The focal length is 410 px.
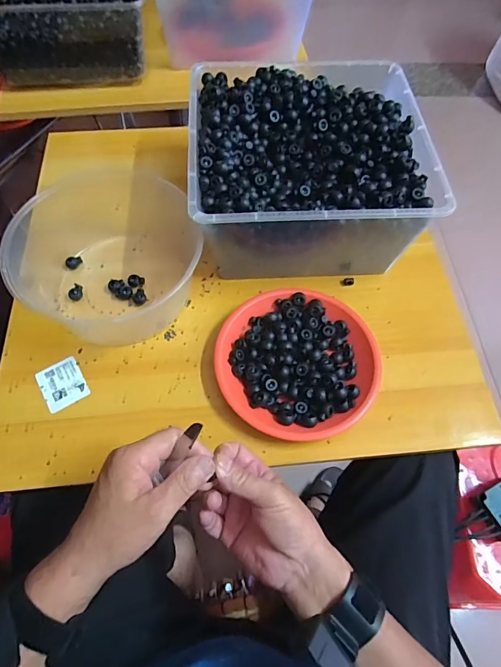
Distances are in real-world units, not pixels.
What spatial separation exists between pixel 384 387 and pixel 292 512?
0.734ft

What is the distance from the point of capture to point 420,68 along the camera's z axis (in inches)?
61.66

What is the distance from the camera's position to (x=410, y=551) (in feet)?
1.459

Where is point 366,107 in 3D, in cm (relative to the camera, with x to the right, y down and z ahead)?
(14.9, -29.2, 53.4)

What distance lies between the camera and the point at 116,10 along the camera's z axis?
691 mm

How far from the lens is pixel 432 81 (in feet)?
5.077

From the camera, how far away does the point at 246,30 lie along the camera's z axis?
2.830ft

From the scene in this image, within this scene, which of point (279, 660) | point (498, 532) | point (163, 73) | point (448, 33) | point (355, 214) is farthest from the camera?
point (448, 33)

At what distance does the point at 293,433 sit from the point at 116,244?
0.368 meters

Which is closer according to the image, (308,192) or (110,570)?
(110,570)

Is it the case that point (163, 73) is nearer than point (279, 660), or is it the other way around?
point (279, 660)

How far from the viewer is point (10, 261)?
1.538 feet

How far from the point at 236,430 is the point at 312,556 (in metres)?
0.173

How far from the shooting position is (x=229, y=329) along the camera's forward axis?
51.6 cm

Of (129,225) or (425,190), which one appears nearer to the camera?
(425,190)

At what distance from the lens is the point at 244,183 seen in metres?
0.494

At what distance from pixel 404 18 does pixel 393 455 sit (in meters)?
2.381

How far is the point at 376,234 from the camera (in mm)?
500

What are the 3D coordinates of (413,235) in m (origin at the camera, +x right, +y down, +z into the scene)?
(0.200, -0.120, 0.509)

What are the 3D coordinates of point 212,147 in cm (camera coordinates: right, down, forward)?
(-4.6, -22.8, 50.7)

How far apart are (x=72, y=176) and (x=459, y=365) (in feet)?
2.067

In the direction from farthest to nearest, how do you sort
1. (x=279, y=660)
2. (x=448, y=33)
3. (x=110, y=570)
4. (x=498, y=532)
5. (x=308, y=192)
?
(x=448, y=33) → (x=498, y=532) → (x=308, y=192) → (x=279, y=660) → (x=110, y=570)

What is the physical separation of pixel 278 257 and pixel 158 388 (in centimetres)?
23.0
